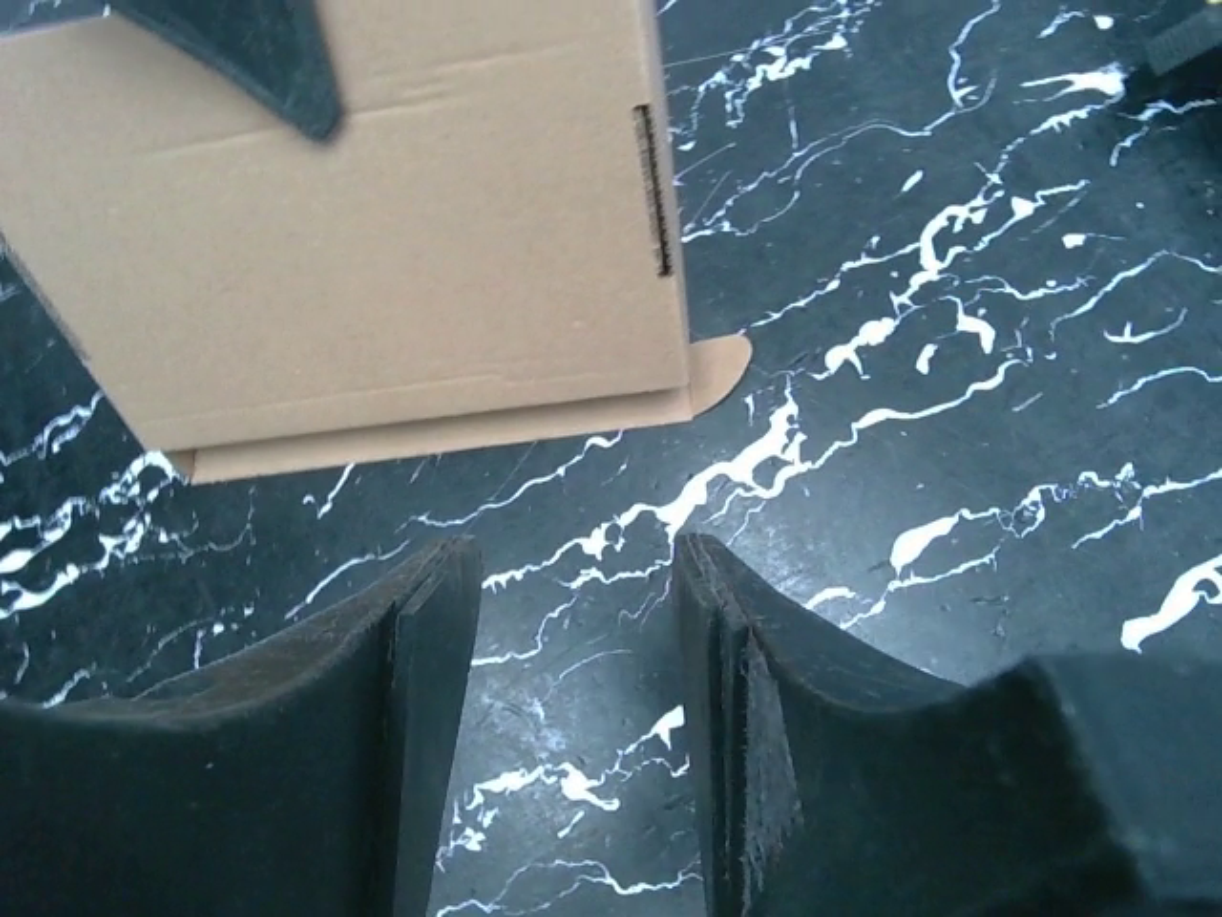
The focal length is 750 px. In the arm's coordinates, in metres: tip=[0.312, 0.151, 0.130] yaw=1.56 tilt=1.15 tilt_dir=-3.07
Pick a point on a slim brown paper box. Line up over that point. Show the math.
Slim brown paper box: pixel (447, 277)
Going straight down, the gripper lands at: (636, 601)
Gap right in the picture ~ -0.050 m
Gap up in the picture ~ 0.092 m
Picture right, in the arm's axes = (cos(yaw), sin(yaw)) = (cos(1.56), sin(1.56)) = (0.011, 1.000)
Picture up, in the arm's axes = (-sin(yaw), cos(yaw)) = (-1.000, 0.011)
Move = gap right * picture right + gap up * picture up = -0.050 * (0.011, 1.000) + 0.092 * (-1.000, 0.011) = (-0.093, -0.049) m
Target = tip + move = (0.312, 0.151) + (-0.093, -0.049) = (0.219, 0.102) m
Length of the move = sqrt((-0.093)**2 + (-0.049)**2) = 0.105 m
Lined up before the move (within 0.02 m)? 0.105 >= 0.02, so no
